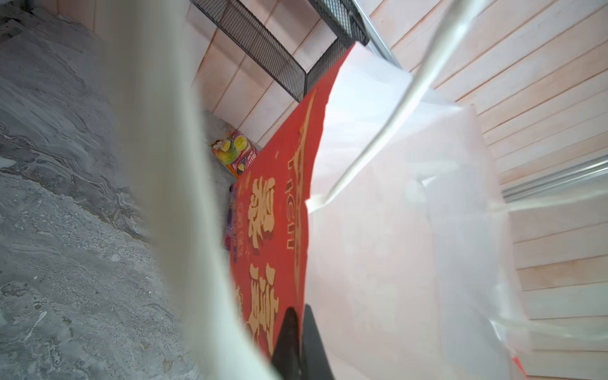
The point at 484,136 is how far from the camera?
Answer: 0.577 metres from the camera.
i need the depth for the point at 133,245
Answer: It's about 0.344 metres away.
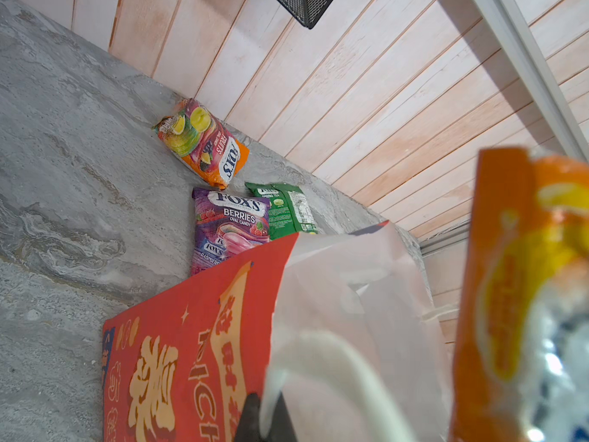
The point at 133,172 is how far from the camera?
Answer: 0.380 metres from the camera.
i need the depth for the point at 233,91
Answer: It's about 0.507 metres away.
